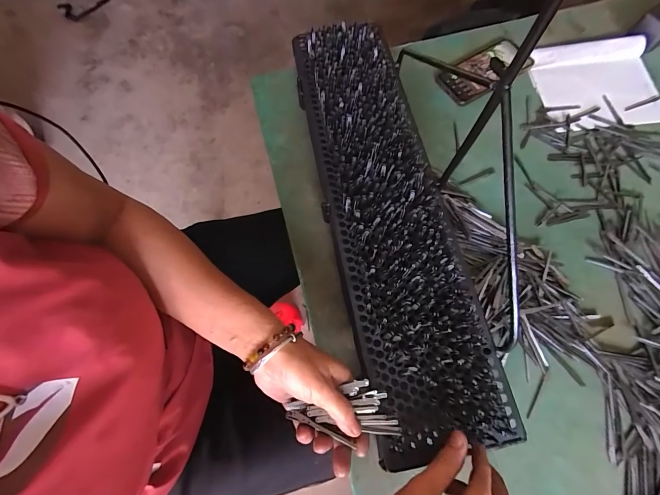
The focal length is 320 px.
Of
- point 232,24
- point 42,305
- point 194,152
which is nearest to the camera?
point 42,305

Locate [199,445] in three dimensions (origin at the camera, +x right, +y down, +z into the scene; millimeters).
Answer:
(-153, 232, 376)

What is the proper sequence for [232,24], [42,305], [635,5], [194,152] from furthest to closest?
[232,24] → [194,152] → [635,5] → [42,305]

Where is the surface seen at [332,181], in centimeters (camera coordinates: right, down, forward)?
(0.4, -8.6, 42.3)

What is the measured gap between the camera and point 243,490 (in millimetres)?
388

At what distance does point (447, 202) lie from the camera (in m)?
0.472

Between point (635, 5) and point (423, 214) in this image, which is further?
point (635, 5)

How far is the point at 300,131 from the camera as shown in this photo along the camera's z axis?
1.739 ft

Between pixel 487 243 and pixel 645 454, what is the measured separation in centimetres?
28.8

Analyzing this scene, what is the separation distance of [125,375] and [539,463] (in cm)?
43.7

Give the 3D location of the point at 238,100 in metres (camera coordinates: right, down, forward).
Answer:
(-0.379, -0.610, 1.332)

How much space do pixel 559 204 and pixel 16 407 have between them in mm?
620

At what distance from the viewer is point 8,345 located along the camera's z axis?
0.612ft

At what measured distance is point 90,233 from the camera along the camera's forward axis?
0.287 m

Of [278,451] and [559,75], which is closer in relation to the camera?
[278,451]

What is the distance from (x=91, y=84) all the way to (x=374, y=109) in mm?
1661

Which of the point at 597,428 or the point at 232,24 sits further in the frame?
the point at 232,24

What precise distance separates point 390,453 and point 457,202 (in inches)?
13.23

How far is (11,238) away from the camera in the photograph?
204 millimetres

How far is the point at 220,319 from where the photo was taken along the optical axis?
303mm

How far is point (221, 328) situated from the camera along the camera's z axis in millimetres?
303

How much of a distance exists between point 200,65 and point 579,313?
1.680m

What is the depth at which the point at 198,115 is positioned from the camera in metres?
1.378
